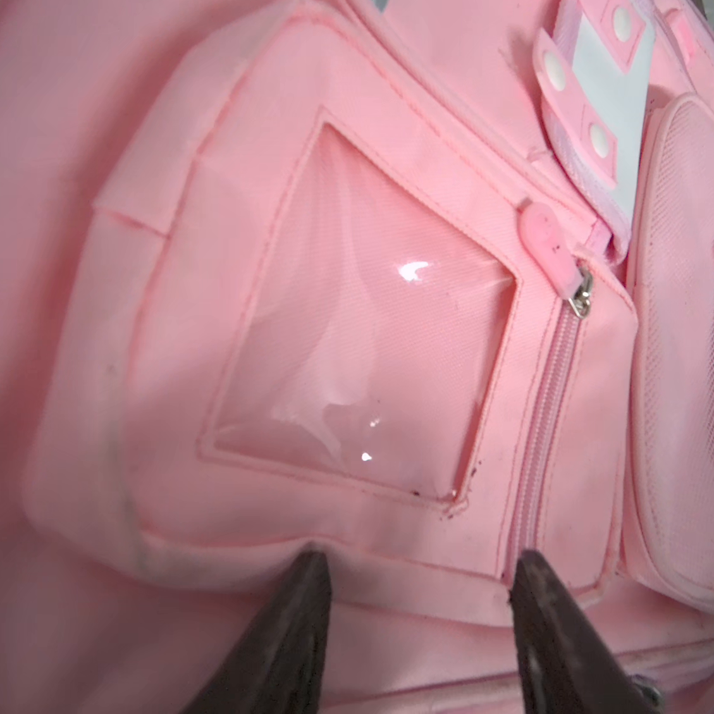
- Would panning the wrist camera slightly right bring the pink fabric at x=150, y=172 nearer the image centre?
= no
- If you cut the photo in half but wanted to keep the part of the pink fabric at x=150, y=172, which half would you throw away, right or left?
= right
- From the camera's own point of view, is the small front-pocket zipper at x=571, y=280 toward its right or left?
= right
